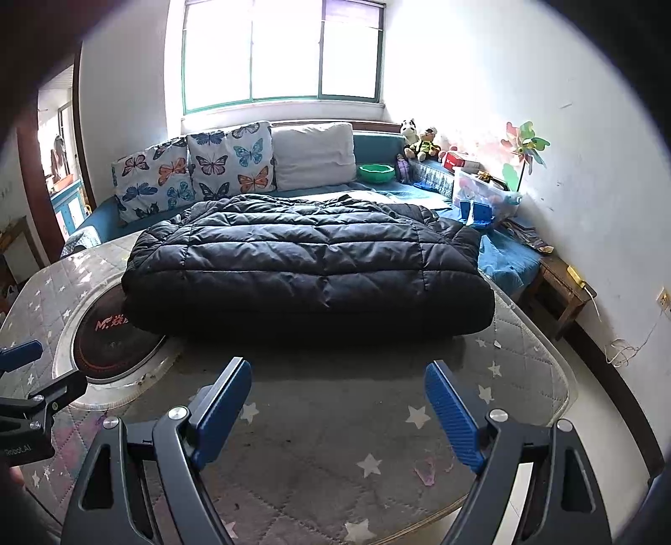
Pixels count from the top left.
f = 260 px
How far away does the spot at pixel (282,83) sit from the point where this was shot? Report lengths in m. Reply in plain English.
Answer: The camera is 1.85 m from the spot at pixel (282,83).
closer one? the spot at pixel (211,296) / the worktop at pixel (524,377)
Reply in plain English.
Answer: The spot at pixel (211,296), by the look of it.
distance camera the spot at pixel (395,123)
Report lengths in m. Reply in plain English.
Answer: Close to 2.03 m.
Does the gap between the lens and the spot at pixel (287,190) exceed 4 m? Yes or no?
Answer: No
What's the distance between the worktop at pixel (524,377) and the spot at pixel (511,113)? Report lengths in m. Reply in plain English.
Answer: roughly 1.57 m
